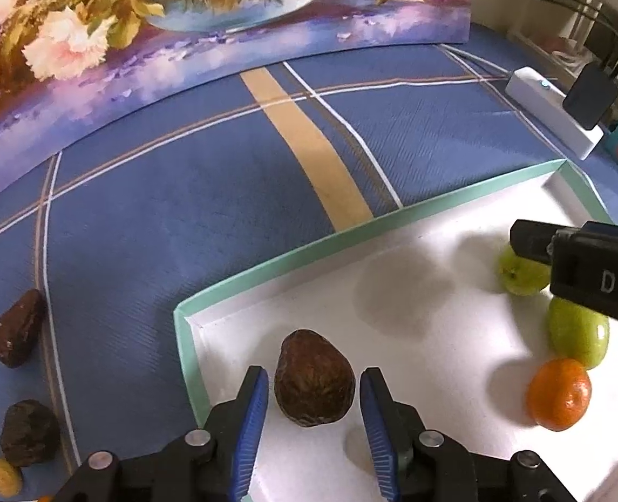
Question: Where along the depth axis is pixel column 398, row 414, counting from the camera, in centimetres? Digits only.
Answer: 8.0

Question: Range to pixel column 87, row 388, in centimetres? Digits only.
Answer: 14.7

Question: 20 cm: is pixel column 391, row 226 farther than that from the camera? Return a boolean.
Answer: False

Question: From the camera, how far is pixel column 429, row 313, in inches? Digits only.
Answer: 6.7

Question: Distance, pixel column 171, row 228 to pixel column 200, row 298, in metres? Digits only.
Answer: 0.071

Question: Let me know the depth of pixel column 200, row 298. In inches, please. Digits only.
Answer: 5.7

